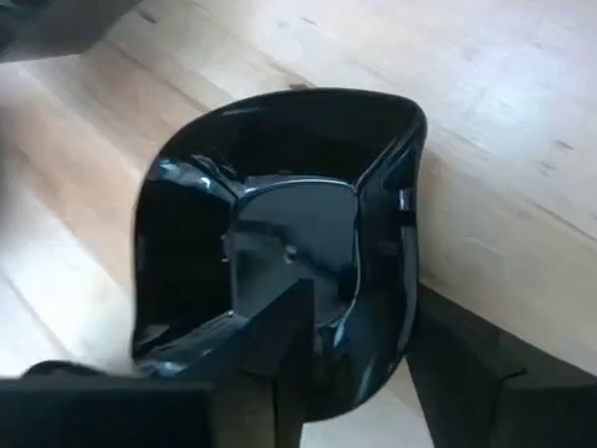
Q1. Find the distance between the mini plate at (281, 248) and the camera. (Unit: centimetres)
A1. 10.0 cm or so.

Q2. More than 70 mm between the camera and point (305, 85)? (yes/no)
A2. Yes.

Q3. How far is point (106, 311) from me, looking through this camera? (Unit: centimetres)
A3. Roughly 16.7 cm.

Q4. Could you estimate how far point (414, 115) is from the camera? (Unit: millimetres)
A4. About 92 mm from the camera.

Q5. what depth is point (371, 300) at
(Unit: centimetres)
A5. It's 9.0 cm away.

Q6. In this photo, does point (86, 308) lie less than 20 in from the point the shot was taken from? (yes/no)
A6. Yes.

